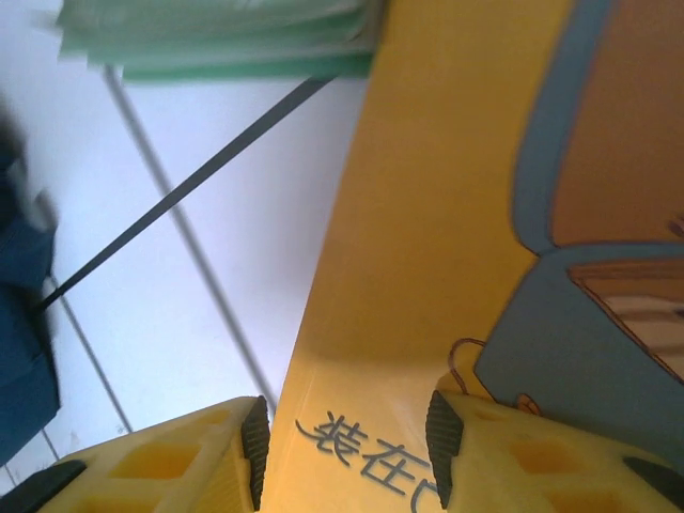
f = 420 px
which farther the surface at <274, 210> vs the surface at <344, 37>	The surface at <274, 210>
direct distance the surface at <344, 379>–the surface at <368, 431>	0.013 meters
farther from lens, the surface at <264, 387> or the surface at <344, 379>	The surface at <264, 387>
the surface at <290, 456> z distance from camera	0.122 meters
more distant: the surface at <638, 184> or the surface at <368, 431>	The surface at <368, 431>
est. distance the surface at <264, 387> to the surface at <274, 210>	0.060 meters
